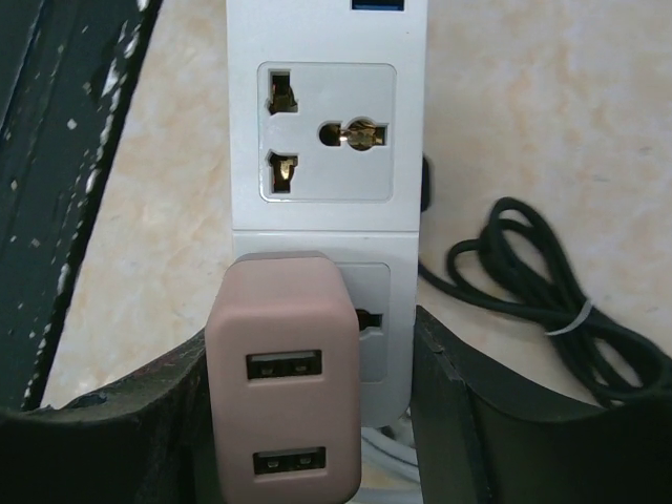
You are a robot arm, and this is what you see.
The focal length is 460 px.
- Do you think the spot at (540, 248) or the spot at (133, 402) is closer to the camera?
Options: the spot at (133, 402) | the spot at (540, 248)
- the spot at (133, 402)
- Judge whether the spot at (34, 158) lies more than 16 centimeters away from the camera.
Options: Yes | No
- Yes
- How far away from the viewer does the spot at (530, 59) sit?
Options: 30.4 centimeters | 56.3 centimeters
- 30.4 centimeters
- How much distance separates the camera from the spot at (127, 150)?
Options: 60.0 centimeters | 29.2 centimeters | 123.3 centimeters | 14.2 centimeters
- 29.2 centimeters
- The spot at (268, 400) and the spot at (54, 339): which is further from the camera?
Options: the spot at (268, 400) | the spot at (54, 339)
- the spot at (54, 339)
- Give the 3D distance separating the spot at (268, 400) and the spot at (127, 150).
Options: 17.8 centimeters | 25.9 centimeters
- 25.9 centimeters
